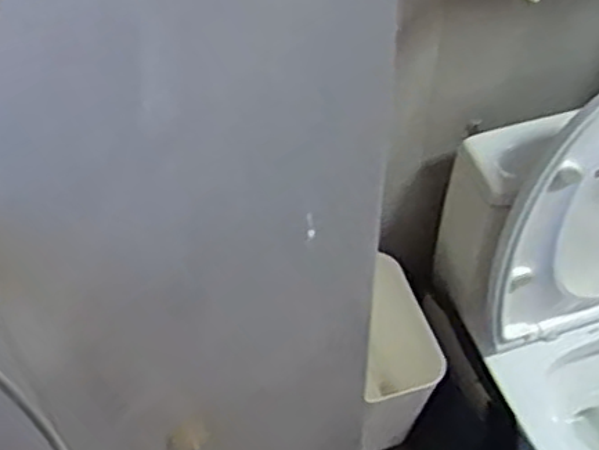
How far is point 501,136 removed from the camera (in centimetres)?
116.7

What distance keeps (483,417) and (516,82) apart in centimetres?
55.4

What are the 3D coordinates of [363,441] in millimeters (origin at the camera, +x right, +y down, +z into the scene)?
(102, 343, 1298)

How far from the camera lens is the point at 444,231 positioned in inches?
50.72

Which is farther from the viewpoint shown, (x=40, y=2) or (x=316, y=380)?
(x=316, y=380)

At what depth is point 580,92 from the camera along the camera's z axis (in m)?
1.337

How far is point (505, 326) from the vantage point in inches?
48.36

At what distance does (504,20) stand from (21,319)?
86.3cm

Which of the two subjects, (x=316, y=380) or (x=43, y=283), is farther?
(x=316, y=380)

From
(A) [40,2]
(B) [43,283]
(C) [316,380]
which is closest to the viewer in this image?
(A) [40,2]

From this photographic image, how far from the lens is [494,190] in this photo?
1134 mm

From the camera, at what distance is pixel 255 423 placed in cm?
111.3

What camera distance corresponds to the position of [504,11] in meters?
1.272

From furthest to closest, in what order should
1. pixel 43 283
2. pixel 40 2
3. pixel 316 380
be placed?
1. pixel 316 380
2. pixel 43 283
3. pixel 40 2

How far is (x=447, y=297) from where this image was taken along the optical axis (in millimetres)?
1336

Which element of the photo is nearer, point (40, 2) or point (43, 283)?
point (40, 2)

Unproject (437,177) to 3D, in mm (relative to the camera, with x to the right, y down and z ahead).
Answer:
(211, -71, 1246)

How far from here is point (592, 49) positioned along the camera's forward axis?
4.159ft

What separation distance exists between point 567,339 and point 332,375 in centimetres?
43.8

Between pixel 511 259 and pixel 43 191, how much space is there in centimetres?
68.3

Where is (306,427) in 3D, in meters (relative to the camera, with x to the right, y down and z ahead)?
(0.011, 0.291, 1.181)

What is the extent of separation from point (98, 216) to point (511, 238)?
61.2 centimetres

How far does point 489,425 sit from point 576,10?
25.18 inches
